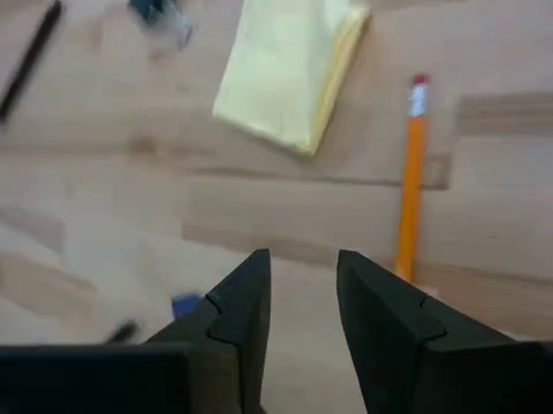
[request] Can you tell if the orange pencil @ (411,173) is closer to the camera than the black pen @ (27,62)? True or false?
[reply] true
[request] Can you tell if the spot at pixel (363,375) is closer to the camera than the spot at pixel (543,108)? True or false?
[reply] true
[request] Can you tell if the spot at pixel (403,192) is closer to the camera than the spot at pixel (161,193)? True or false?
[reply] true
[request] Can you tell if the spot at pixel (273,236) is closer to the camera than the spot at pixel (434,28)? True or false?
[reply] false
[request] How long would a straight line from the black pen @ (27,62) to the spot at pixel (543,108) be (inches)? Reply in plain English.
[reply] A straight line from the black pen @ (27,62) to the spot at pixel (543,108) would be 15.9 inches long.
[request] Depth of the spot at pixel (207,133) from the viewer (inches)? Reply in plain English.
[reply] The spot at pixel (207,133) has a depth from the camera of 9.3 inches.
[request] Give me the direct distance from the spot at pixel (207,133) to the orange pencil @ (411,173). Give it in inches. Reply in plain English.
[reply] The 3D distance between the spot at pixel (207,133) and the orange pencil @ (411,173) comes to 5.0 inches.
